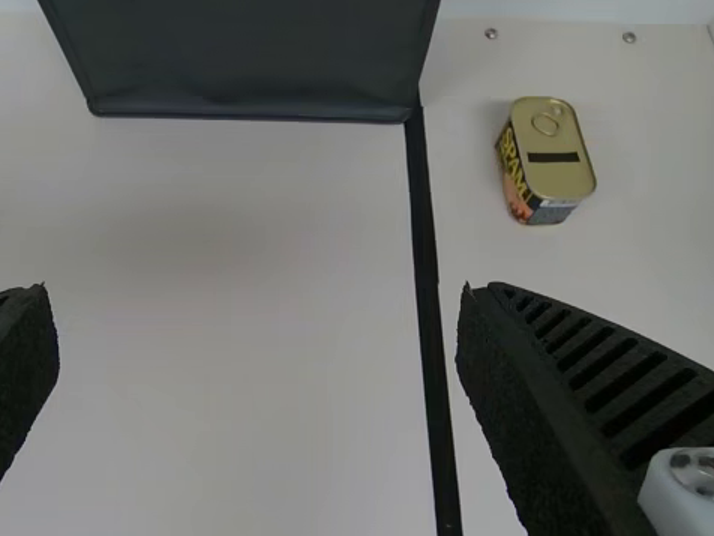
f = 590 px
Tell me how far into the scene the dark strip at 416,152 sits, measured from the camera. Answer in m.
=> Close to 0.527 meters.
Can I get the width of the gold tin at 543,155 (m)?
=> Roughly 0.065 meters.
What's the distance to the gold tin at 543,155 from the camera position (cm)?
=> Approximately 47.0 centimeters.
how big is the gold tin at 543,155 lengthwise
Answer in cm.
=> About 10.6 centimeters.
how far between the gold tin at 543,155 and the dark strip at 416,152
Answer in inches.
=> Just about 4.3 inches.
